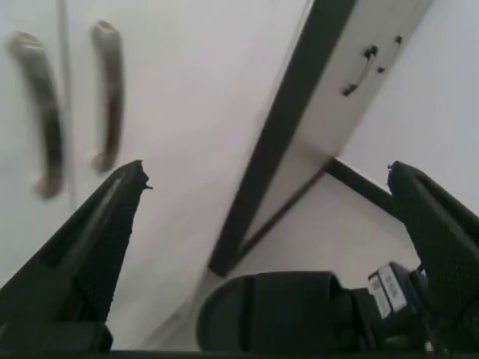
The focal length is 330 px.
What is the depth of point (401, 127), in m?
1.206
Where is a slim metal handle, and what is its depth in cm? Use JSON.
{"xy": [25, 45], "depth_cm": 17.1}
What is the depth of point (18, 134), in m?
0.187
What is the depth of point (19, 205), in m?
0.206
